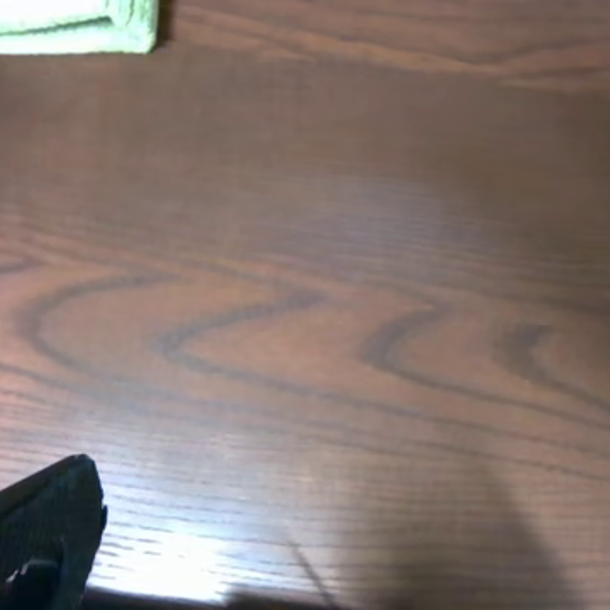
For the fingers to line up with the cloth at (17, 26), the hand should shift 24.6cm to the left.
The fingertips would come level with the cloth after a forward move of 36.0cm.
